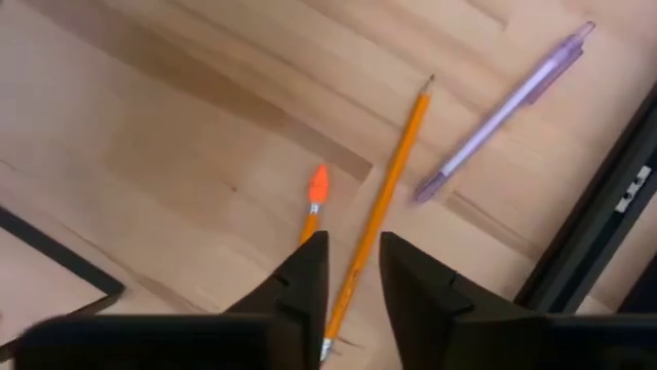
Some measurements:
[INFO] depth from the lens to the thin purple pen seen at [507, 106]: 20.2 cm
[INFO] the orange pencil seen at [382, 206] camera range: 20.7 cm
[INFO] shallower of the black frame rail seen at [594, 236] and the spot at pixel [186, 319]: the spot at pixel [186, 319]
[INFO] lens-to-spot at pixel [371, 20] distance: 20.8 cm
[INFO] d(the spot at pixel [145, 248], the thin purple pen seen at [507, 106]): 24.7 cm
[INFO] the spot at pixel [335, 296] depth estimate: 21.1 cm
